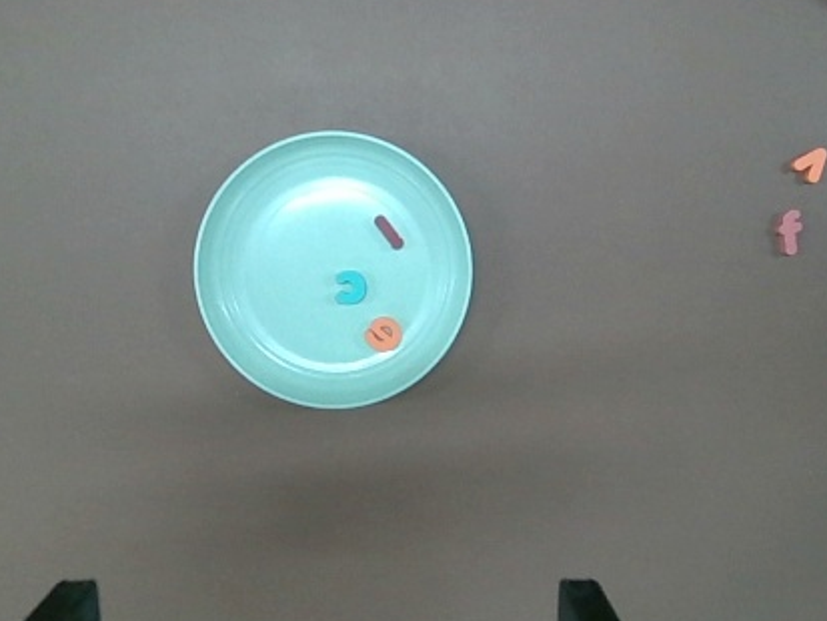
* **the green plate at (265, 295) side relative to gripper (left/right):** left
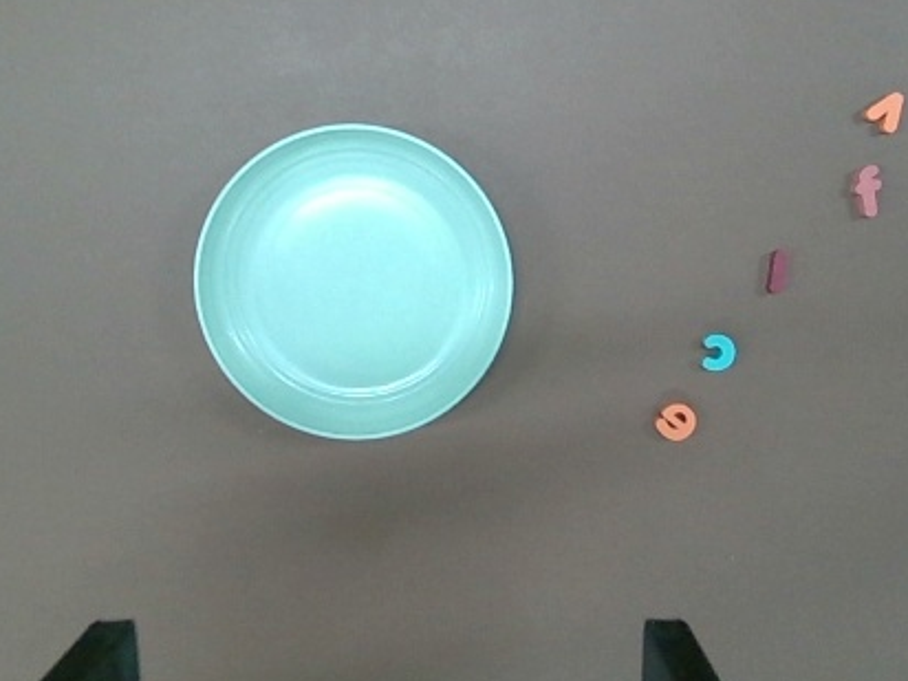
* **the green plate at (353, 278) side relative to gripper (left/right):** left
